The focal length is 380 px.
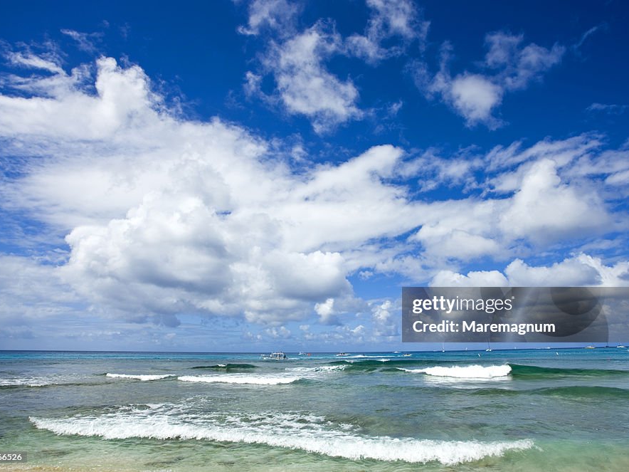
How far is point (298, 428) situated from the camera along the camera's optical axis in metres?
14.3

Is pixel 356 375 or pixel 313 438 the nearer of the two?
pixel 313 438

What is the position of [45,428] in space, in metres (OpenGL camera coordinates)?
(-9.90, -7.18, -14.64)

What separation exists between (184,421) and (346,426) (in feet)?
21.7

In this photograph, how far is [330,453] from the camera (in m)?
11.2

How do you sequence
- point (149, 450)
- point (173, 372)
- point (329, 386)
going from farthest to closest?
point (173, 372) → point (329, 386) → point (149, 450)

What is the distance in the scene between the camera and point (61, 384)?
101 ft

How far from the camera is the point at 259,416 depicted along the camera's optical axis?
669 inches

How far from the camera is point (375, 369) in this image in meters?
45.5

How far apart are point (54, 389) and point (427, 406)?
25.3 meters

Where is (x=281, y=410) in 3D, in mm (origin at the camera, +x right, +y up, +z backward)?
(-1543, -8376, -18390)

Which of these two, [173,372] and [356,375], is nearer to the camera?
[356,375]

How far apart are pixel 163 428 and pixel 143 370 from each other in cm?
4171

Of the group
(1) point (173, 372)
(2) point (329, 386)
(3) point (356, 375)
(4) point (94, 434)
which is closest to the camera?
(4) point (94, 434)

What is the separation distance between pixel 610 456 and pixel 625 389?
16.4 meters

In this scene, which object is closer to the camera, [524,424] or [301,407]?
[524,424]

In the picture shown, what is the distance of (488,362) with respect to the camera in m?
59.4

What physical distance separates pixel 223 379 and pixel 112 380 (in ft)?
31.6

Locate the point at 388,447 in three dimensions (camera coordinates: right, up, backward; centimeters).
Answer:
(220, -629, -1127)

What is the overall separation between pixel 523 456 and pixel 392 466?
3.75 metres

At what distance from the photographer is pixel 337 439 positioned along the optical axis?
1243 centimetres

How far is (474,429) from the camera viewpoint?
13518mm

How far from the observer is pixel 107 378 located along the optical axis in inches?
1473
